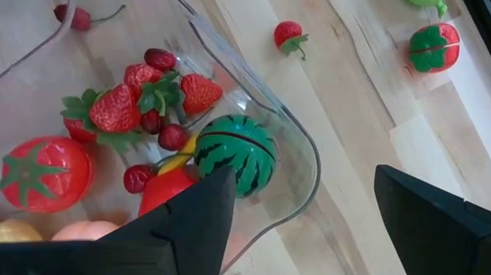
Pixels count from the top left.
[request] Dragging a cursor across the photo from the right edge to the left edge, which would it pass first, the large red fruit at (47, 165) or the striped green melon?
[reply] the striped green melon
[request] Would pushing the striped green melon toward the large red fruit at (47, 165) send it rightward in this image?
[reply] no
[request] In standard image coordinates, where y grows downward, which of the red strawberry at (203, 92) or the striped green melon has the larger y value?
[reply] the striped green melon
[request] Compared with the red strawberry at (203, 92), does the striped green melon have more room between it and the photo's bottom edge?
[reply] no
